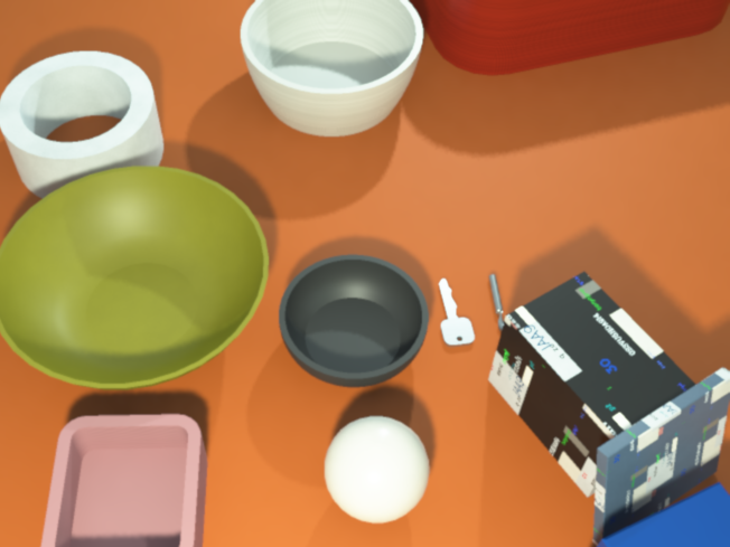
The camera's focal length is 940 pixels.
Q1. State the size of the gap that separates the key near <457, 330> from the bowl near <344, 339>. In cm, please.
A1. About 1.9cm.

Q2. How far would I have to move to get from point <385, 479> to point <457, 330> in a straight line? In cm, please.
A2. About 14.1cm.

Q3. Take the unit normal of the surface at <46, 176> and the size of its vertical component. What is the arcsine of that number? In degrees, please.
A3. About 0°.

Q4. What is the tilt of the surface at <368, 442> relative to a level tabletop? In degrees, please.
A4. About 11°.

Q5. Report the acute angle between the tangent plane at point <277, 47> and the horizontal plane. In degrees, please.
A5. About 70°.

